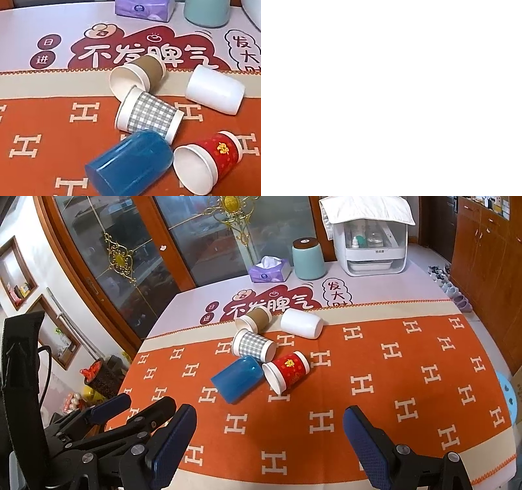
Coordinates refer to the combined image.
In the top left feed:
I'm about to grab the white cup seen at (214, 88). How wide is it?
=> 6.5 centimeters
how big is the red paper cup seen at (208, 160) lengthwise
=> 9.9 centimeters
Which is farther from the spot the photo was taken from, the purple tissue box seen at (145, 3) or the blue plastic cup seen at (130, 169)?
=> the purple tissue box
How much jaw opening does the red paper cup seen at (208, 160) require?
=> 6.1 centimeters
